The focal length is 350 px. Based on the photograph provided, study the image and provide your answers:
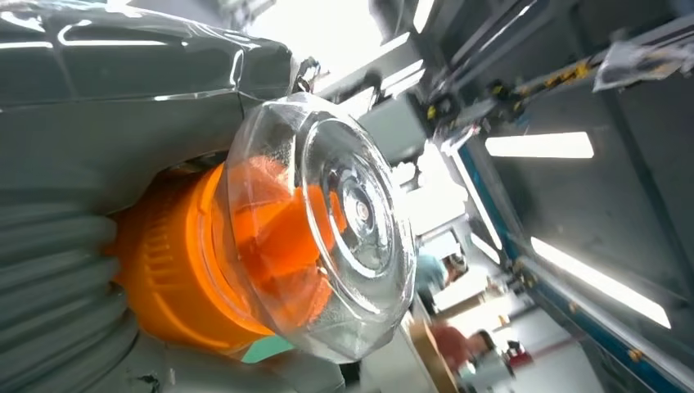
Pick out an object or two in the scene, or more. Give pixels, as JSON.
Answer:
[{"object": "bottle", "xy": [269, 237]}]

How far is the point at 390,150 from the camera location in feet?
4.39
